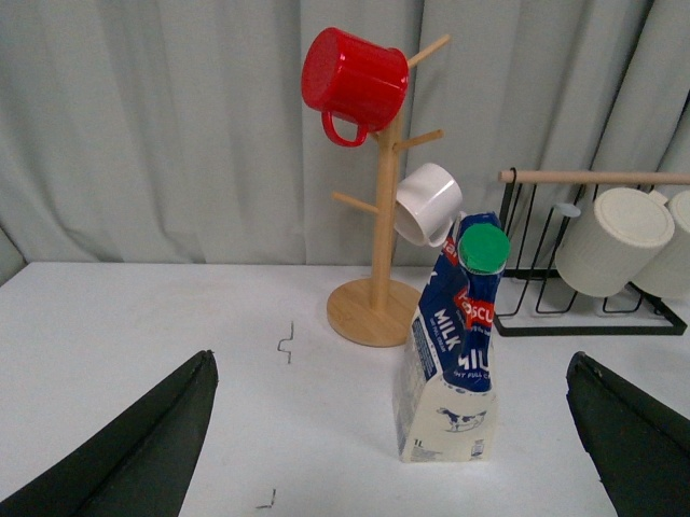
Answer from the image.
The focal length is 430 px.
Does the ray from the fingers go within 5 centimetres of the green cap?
no
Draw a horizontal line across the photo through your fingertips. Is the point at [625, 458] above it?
no
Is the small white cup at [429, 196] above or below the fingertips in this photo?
above
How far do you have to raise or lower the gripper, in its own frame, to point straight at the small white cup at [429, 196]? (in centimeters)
down 9.8
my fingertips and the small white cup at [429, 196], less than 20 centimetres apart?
no
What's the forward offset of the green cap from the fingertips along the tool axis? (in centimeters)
16.2
